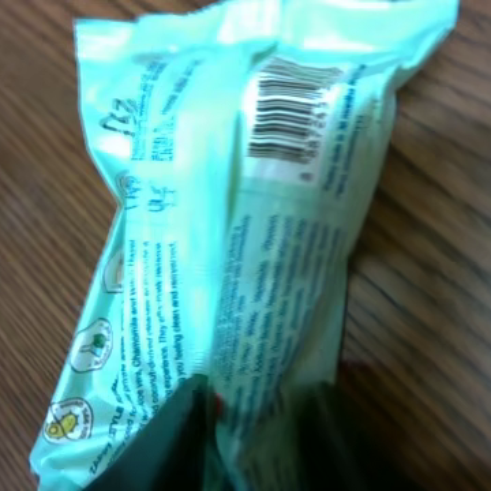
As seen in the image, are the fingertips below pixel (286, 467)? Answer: No.
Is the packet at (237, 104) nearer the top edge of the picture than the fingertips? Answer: Yes.
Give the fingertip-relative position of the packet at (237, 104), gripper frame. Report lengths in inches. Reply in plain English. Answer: 0.1 in left, 2.4 in up and 0.5 in forward, relative to the hand.
